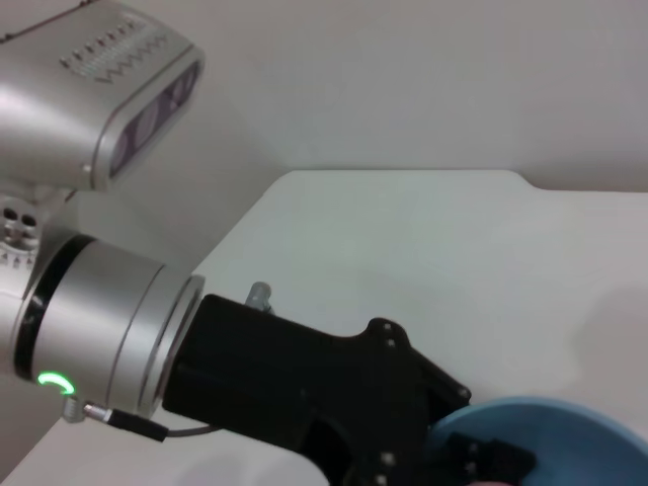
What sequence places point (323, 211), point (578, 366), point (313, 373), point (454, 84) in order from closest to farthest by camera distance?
point (313, 373) < point (578, 366) < point (454, 84) < point (323, 211)

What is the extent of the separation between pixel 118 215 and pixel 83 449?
43.4 cm

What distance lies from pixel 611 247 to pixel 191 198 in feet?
2.333

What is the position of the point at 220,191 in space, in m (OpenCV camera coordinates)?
(-0.174, -0.083, 0.962)

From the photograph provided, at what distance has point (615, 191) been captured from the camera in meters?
0.450

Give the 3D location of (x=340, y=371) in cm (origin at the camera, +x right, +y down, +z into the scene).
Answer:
(0.4, 5.3, 25.5)

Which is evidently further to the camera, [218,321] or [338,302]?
[338,302]

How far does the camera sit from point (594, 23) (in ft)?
1.249

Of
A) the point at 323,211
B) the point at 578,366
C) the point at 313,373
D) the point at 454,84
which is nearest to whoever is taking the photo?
the point at 313,373

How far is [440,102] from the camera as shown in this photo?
523 millimetres

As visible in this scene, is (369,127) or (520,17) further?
(369,127)

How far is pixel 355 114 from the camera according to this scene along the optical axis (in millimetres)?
612

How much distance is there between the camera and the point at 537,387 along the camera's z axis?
0.371 metres

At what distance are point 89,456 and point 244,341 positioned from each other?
17.71 inches

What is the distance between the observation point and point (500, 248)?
47.8 centimetres

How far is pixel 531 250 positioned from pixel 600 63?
0.136 m

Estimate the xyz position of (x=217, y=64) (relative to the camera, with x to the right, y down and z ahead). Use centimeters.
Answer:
(-12.6, -20.0, 68.2)

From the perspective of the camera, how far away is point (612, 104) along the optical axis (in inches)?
16.59

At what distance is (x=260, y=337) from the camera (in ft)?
0.850

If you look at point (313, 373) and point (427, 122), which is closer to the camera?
point (313, 373)

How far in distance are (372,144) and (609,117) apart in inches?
10.09

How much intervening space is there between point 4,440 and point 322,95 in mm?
996

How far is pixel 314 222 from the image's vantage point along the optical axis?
0.691 metres
